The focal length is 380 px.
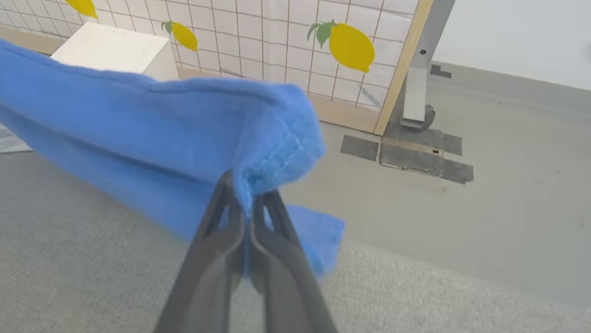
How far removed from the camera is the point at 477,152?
81.6cm

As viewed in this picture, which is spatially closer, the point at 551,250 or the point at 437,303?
the point at 437,303

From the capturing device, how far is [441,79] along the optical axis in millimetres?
896

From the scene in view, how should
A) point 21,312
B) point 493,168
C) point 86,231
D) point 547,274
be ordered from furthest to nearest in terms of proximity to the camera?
1. point 493,168
2. point 547,274
3. point 86,231
4. point 21,312

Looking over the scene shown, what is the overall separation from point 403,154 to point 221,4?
0.459m

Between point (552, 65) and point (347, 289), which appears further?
point (552, 65)

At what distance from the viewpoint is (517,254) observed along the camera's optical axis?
691 mm

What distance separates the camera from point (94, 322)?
23.4 centimetres

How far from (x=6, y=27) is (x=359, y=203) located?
3.285 ft

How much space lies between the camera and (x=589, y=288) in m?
0.667

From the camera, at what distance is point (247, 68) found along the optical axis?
77.7 cm

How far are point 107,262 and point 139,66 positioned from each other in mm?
549

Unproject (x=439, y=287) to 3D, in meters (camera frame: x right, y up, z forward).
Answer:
(0.101, -0.086, 0.292)

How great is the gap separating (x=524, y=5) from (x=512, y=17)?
27 millimetres

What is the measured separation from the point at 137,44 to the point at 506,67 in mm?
772

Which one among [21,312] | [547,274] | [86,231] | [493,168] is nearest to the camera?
[21,312]

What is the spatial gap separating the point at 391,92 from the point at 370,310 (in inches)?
21.01

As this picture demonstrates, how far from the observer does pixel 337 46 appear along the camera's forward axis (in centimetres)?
67.8

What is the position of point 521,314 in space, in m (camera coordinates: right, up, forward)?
(0.153, -0.101, 0.287)

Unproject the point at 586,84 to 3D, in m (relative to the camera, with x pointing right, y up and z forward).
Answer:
(0.577, 0.164, 0.827)

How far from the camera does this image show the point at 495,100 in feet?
2.957

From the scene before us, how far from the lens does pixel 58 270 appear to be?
252 millimetres
